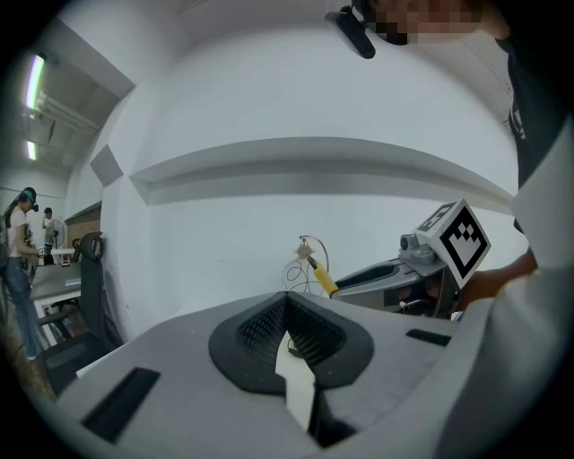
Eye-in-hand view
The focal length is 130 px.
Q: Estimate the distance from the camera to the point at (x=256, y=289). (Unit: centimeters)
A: About 55.8 centimeters.
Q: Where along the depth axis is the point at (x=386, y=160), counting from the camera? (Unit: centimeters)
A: It's 47.9 centimeters away.
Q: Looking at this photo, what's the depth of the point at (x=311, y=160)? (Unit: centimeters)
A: The camera is 54.9 centimeters from the point at (x=311, y=160).
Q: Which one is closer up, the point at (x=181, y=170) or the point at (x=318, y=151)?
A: The point at (x=318, y=151) is in front.
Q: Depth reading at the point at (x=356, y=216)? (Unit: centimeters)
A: The point at (x=356, y=216) sits about 53.4 centimeters away.
